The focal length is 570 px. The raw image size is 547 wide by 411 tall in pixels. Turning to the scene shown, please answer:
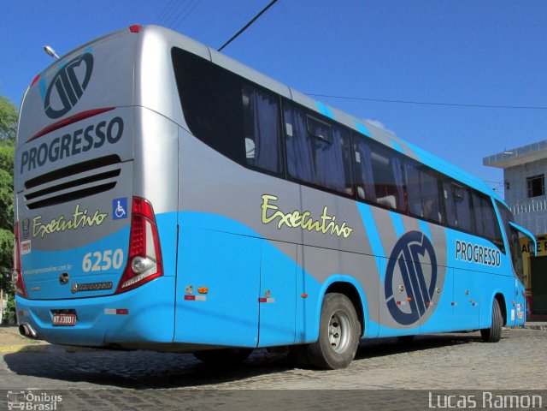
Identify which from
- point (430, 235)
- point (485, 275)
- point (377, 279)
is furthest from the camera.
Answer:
point (485, 275)

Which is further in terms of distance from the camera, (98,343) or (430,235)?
(430,235)

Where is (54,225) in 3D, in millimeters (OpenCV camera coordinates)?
(-2557, 234, 6648)

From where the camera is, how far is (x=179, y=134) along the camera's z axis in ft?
19.9

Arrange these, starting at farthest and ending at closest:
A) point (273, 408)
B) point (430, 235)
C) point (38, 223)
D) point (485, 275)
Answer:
point (485, 275) > point (430, 235) > point (38, 223) > point (273, 408)

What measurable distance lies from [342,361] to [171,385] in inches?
101

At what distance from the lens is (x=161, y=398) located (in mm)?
5910

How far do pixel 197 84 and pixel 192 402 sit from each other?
340 cm

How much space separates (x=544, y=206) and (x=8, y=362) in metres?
20.7

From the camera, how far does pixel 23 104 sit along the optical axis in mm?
7621

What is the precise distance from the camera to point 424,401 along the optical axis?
5.91 metres

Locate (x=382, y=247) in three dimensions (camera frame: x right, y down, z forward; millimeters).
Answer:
(1795, 683, 9391)

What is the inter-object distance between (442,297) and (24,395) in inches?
311

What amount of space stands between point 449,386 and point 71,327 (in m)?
4.45

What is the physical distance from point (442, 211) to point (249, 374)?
5.74 m

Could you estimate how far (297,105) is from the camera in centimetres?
803

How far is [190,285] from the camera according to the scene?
5930 millimetres

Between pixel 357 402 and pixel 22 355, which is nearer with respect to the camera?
pixel 357 402

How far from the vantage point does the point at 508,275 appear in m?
14.6

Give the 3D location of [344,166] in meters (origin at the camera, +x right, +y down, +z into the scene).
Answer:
(1.09, -0.60, 8.73)

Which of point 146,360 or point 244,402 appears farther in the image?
point 146,360

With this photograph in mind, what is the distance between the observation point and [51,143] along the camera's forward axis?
6832 mm

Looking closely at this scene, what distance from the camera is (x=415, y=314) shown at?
10180mm
